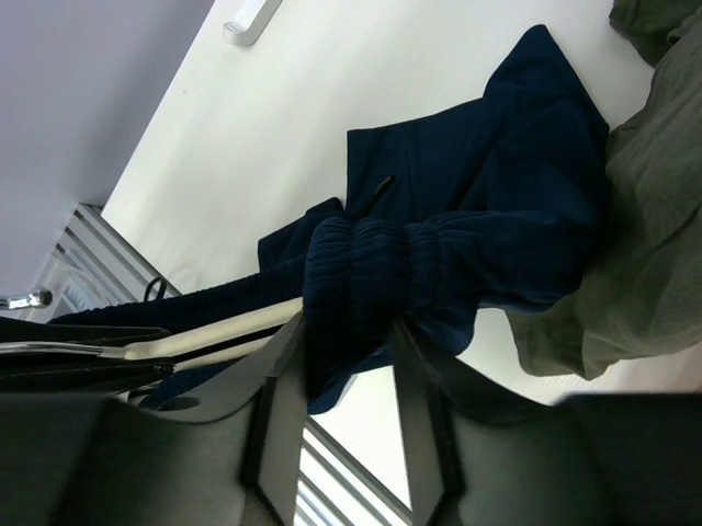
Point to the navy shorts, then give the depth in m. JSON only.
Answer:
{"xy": [483, 219], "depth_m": 0.163}

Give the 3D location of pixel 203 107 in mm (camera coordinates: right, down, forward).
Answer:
(-194, -204, 545)

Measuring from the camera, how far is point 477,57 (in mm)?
415

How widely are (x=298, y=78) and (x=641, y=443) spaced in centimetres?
52.3

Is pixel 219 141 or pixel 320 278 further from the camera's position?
pixel 219 141

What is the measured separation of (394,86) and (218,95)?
232 mm

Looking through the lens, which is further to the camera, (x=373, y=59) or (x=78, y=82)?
(x=78, y=82)

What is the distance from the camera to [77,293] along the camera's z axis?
604 mm

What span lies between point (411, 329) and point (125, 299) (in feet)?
1.79

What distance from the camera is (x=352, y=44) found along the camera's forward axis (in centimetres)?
46.9

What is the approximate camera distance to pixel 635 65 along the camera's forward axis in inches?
14.26

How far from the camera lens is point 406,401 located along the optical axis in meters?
0.12

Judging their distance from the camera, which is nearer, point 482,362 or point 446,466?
point 446,466

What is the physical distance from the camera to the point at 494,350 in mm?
389

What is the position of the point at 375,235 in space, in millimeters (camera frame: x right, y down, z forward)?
(7, -11, 143)

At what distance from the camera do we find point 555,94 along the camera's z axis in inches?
14.77

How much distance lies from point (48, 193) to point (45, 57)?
18.0 cm

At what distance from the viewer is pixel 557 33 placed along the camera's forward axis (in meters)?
0.39
